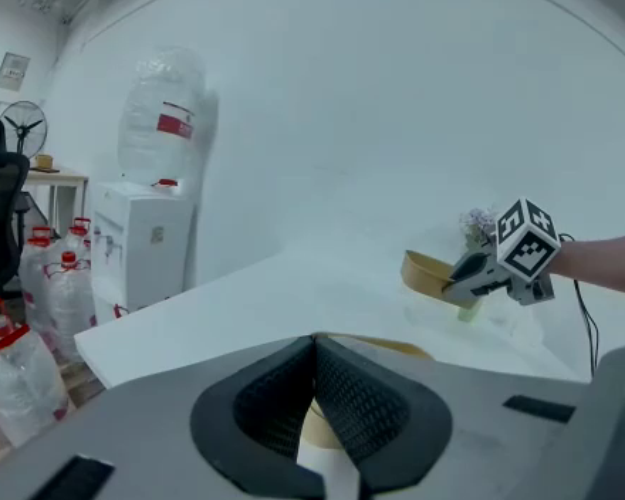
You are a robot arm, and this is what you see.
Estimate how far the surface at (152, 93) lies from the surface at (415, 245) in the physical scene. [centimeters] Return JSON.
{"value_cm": 98.0}
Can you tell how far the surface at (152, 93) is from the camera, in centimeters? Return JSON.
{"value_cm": 49.9}
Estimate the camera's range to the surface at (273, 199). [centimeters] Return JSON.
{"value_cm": 70.8}
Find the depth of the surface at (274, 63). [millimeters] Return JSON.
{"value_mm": 625}
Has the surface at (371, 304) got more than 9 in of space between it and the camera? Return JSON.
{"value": true}
